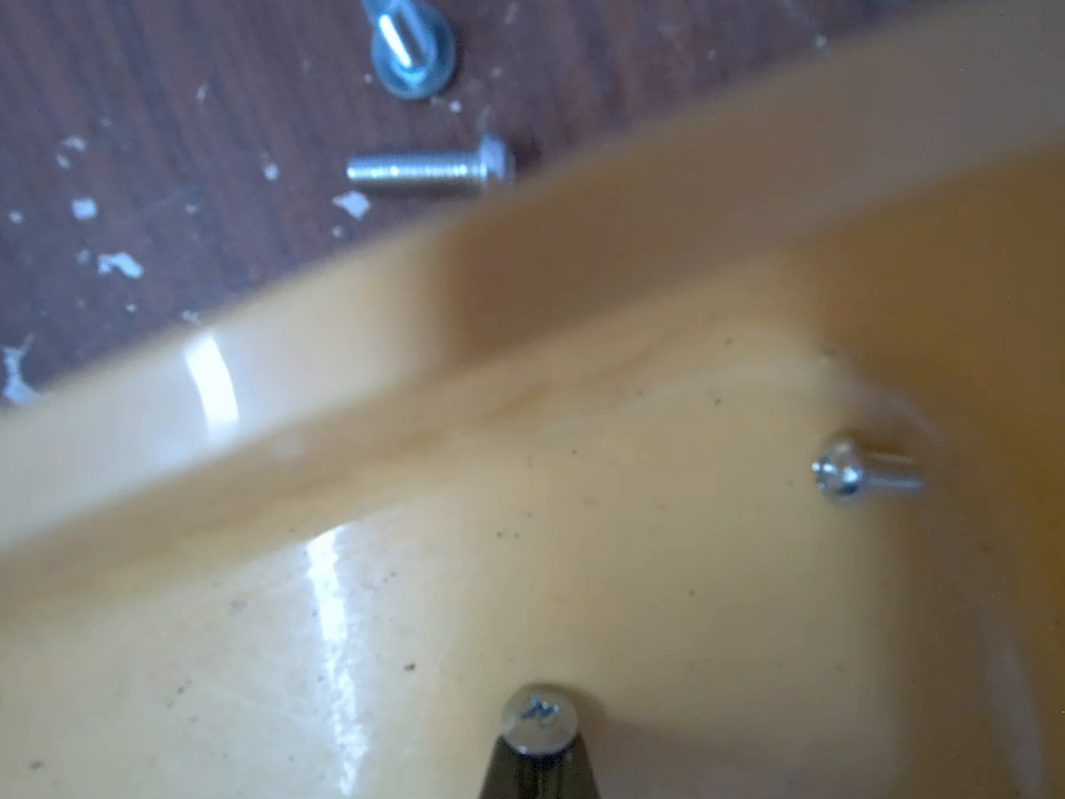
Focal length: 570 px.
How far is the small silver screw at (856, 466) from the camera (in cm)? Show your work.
Physical size ≈ 1.4 cm
Edge pixels: (814, 472), (909, 460)
Size in the image = √((909 - 814)² + (472 - 460)²) = 96 px
Depth = focal length × physical size / size in the image = 570 × 1.4 / 96 = 8.3 cm
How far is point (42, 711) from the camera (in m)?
0.099
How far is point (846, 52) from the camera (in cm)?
7.8
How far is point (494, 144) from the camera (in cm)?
8.2
